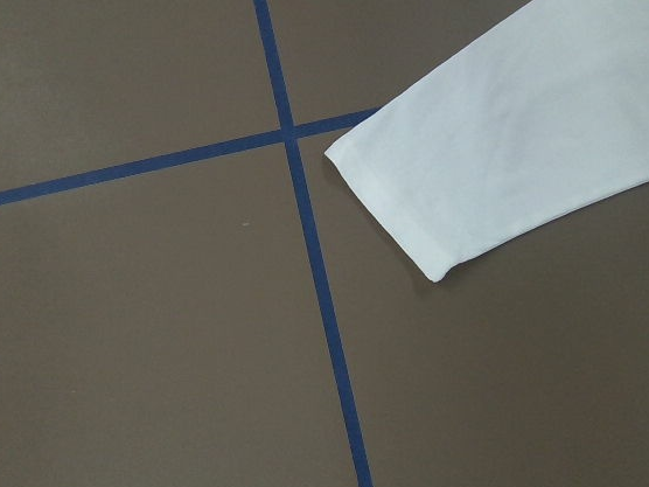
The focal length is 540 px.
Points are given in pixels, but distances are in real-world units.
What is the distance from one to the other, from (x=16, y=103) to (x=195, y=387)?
0.253 metres

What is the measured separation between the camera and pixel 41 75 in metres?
0.418

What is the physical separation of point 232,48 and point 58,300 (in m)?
0.228

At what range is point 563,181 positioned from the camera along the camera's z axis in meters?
0.394

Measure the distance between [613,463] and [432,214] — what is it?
21.8 centimetres

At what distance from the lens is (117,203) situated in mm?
407

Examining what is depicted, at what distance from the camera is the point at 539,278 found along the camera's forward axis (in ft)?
1.277

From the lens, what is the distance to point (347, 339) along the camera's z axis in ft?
1.287

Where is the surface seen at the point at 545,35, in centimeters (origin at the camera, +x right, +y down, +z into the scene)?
(16.6, -15.6, 40.4)

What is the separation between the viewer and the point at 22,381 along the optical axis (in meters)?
0.400

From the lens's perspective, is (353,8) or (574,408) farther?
(353,8)

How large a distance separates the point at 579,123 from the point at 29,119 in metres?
0.412

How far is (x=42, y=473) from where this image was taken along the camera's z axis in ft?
1.293

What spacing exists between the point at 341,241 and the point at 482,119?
138mm

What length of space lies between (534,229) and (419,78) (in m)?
0.140

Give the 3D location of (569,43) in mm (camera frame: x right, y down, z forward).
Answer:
(183, -150, 402)

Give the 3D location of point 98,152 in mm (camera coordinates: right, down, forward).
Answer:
(-169, -68, 411)

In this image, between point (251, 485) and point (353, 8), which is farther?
point (353, 8)

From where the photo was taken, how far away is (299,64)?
0.410 m

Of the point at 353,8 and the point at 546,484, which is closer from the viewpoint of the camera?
the point at 546,484

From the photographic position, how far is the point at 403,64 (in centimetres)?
40.7
